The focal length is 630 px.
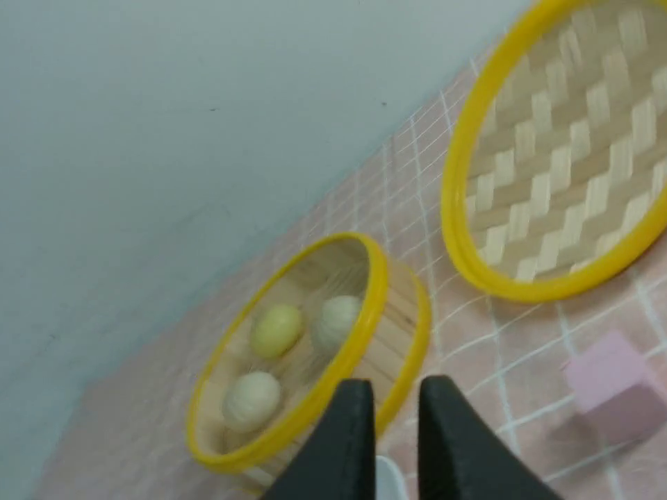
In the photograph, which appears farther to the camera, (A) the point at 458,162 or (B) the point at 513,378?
(A) the point at 458,162

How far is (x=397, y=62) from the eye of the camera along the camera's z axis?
734 mm

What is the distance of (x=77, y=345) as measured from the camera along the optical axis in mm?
949

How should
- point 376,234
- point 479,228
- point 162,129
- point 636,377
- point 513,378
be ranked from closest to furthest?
point 636,377, point 513,378, point 479,228, point 376,234, point 162,129

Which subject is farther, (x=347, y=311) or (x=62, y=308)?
(x=62, y=308)

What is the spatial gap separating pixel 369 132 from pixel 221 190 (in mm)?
203

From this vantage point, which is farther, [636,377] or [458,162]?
[458,162]

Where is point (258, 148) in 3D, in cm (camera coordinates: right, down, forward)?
(-9.2, -12.4, 78.3)

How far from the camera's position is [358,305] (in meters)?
0.51

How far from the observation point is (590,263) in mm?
377

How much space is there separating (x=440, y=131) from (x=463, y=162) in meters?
0.17

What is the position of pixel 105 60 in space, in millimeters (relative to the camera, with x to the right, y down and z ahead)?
(-247, -207, 708)

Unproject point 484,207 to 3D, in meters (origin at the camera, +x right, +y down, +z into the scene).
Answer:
(0.120, -0.033, 0.494)

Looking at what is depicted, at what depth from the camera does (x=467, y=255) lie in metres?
0.47

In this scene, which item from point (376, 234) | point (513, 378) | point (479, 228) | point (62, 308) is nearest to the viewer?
point (513, 378)

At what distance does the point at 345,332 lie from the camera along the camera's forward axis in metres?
0.50

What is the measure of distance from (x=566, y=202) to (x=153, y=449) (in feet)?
1.76

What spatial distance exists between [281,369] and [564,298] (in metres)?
0.27

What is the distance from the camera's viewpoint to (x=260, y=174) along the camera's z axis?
805 mm

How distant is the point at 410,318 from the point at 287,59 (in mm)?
383

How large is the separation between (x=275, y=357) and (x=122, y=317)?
0.43 m

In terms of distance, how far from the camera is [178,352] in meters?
0.86

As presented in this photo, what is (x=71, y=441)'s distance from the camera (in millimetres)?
992
